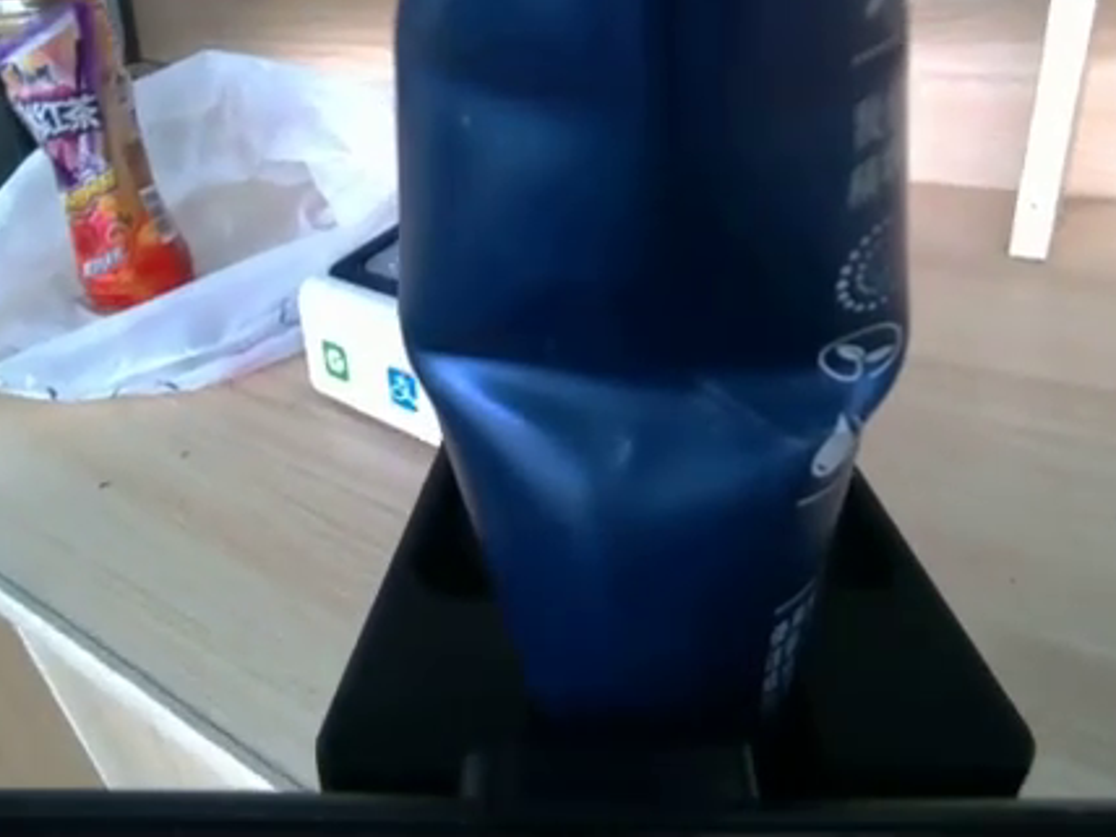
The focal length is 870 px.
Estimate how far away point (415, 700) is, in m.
0.07
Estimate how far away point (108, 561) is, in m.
0.32
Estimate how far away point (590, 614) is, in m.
0.06
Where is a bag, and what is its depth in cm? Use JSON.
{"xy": [267, 134], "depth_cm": 60.5}
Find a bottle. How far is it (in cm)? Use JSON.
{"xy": [40, 11], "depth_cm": 44.4}
